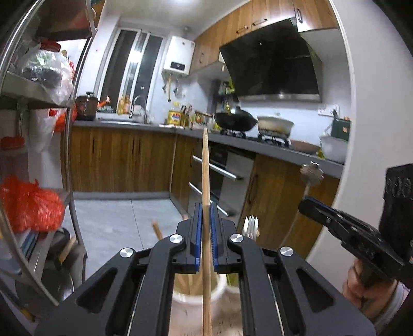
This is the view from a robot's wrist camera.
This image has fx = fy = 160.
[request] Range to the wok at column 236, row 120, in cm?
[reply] Somewhere near 111.8 centimetres.
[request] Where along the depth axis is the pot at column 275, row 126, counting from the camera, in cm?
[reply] I'd say 83.8 centimetres.
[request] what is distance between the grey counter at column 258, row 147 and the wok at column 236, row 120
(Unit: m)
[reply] approx 0.532 metres
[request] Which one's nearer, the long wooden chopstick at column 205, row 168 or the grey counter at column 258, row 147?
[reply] The long wooden chopstick is in front.
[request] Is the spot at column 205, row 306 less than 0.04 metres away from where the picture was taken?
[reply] no
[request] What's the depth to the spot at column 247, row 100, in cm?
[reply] 142.5 centimetres from the camera.
